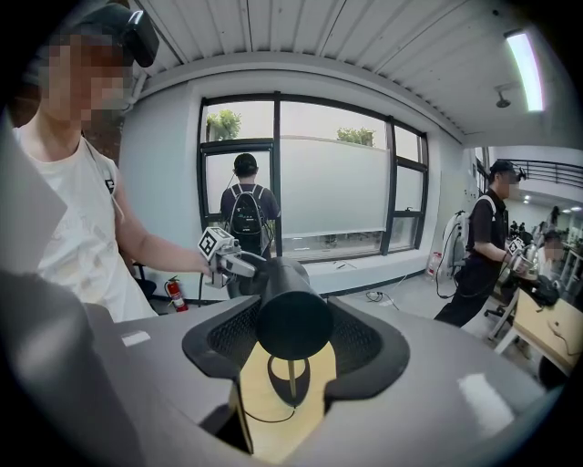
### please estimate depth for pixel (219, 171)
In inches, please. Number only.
57.8

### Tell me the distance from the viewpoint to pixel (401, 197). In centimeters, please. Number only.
188.2

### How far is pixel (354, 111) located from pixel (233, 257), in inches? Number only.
91.8

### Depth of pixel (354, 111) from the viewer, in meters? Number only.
1.485

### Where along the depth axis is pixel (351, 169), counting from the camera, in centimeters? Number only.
168.5

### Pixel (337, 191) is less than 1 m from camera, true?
No

